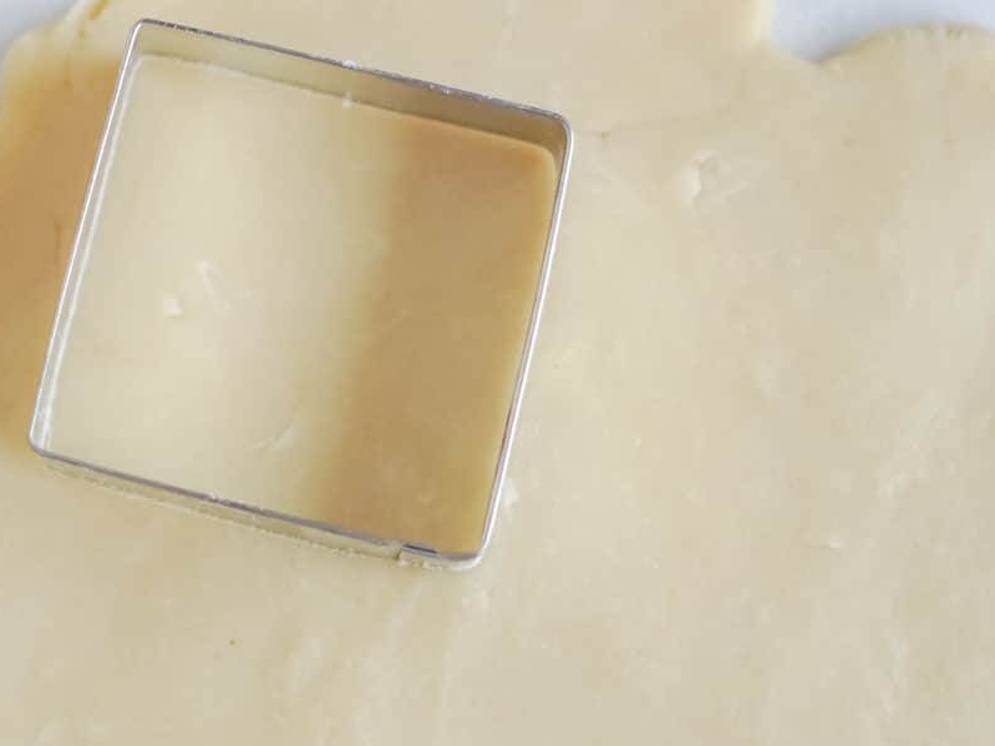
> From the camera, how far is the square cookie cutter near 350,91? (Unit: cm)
35.8 centimeters
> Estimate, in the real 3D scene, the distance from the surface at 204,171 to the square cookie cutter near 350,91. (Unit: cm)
2.6 centimeters
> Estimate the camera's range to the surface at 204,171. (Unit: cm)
36.1 centimeters
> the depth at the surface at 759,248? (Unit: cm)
35.7 centimeters
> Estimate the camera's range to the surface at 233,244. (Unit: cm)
36.0 centimeters
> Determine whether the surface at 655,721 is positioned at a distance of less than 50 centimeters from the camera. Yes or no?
yes
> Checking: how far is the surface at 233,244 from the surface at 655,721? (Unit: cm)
9.5 centimeters
